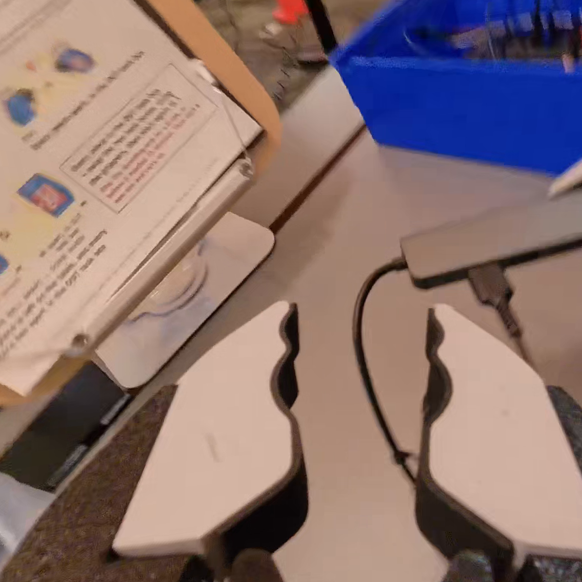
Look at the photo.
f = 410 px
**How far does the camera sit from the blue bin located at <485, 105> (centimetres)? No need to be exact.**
Measured from the camera, the blue bin located at <485, 105> is 34 centimetres away.

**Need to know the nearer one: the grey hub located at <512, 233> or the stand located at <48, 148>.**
Of the stand located at <48, 148> and the grey hub located at <512, 233>, the one nearer the lens is the grey hub.

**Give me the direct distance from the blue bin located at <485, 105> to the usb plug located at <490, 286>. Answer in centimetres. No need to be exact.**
Straight-line distance, the blue bin located at <485, 105> to the usb plug located at <490, 286>: 26 centimetres.

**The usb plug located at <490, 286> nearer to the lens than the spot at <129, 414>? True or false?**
True.

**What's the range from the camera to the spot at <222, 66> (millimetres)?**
Along the camera's viewing axis, the spot at <222, 66> is 401 millimetres out.

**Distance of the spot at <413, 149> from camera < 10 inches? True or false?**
False.

